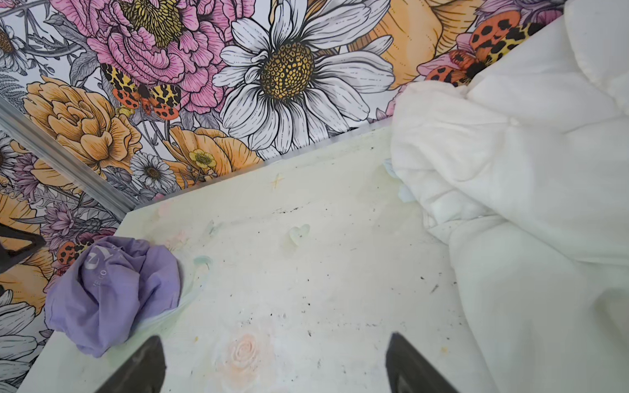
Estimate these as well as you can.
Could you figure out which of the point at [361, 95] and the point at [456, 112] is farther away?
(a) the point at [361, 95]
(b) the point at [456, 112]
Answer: a
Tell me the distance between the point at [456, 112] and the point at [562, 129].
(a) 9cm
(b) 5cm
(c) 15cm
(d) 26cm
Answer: a
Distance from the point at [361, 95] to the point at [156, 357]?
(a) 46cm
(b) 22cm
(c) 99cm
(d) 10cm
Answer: a
